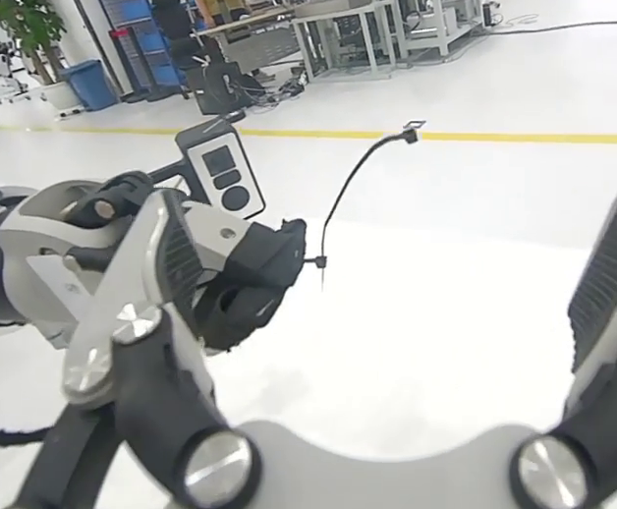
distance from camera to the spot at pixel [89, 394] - 8.6 centimetres
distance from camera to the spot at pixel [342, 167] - 236.0 centimetres
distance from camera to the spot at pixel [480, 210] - 168.5 centimetres
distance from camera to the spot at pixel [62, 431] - 8.5 centimetres
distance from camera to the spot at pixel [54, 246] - 19.5 centimetres
